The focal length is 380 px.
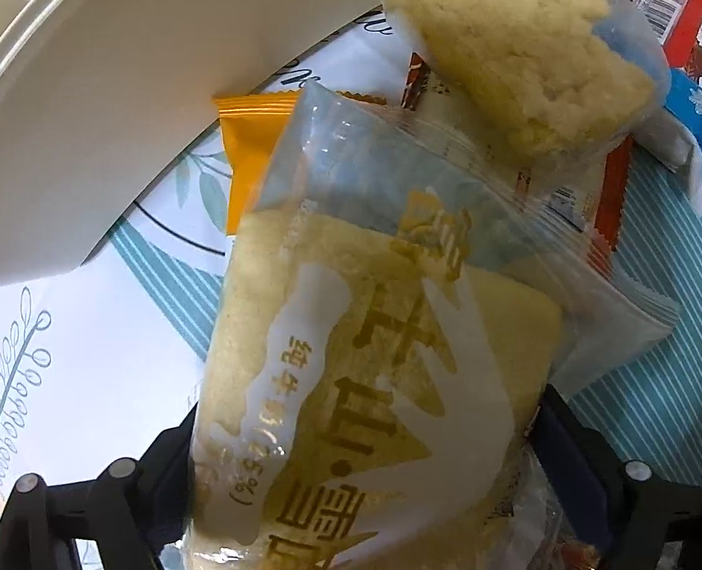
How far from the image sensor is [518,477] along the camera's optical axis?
8.9 centimetres

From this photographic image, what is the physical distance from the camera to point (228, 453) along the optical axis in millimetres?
76

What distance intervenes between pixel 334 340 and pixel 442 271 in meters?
0.028

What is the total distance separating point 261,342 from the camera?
0.252 feet

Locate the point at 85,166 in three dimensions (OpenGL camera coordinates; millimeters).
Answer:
(-81, 36, -92)

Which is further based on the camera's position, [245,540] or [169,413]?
[169,413]

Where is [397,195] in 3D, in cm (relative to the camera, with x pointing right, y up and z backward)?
(1.0, 2.0, -8.2)

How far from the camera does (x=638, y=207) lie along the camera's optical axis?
97mm

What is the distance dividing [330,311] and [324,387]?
0.016 metres

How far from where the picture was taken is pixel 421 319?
8.0cm

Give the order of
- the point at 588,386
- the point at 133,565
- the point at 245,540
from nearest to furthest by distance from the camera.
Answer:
the point at 133,565 → the point at 245,540 → the point at 588,386

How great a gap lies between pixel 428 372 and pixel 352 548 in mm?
48

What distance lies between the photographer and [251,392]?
3.01 inches

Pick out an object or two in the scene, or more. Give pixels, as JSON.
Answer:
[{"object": "white plastic storage box", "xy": [68, 72]}]

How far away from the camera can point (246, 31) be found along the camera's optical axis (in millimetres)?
96

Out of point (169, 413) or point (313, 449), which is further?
point (169, 413)

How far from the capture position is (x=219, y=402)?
77mm

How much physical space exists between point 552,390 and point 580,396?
0.018 metres
